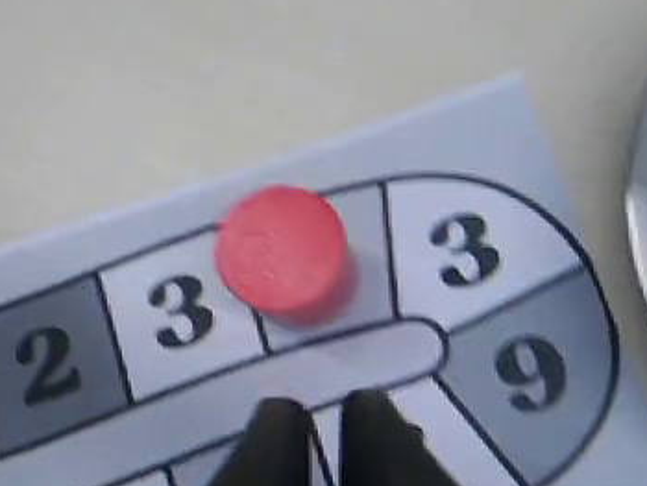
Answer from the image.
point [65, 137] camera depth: 30.1 cm
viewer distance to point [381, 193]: 28.8 cm
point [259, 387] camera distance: 27.9 cm
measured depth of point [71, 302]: 28.9 cm
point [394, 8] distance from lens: 30.1 cm
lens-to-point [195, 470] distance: 27.6 cm
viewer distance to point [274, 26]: 30.3 cm
